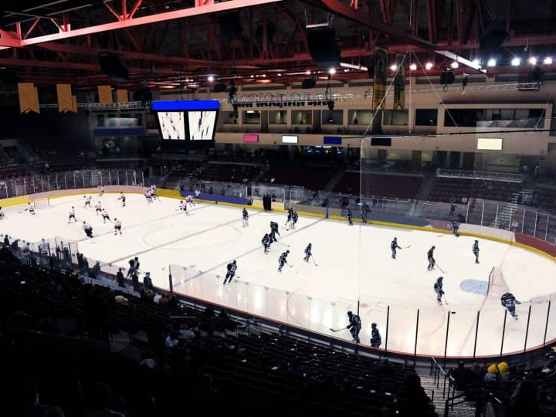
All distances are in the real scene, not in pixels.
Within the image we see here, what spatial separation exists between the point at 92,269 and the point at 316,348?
8587 millimetres

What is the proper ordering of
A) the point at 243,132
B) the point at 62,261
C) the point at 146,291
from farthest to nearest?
the point at 243,132, the point at 62,261, the point at 146,291

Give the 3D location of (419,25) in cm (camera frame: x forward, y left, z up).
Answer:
(1660, -515, 668)

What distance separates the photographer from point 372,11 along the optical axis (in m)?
15.2

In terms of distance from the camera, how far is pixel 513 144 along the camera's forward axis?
71.0 feet

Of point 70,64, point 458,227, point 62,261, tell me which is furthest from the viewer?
point 458,227

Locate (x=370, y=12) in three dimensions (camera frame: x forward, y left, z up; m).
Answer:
(11.30, -2.29, 4.87)

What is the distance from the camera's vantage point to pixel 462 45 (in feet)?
44.0

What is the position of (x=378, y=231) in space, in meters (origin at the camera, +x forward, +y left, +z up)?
(24.92, -5.47, -1.25)

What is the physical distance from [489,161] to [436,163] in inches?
346

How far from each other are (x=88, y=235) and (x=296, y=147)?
2180 cm

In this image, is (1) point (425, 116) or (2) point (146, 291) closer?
(2) point (146, 291)

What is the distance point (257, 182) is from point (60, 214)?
14382 millimetres

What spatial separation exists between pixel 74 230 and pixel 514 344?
21355 millimetres

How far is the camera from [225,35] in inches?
492

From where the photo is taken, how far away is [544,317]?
1086cm

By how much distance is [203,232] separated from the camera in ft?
78.3

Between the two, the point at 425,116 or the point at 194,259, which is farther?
the point at 425,116

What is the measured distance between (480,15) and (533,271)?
33.1 ft

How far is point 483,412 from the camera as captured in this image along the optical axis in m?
6.78

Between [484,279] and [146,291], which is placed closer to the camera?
[146,291]

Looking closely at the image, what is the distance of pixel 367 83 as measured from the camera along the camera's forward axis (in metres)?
33.1

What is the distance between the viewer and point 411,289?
15554 millimetres
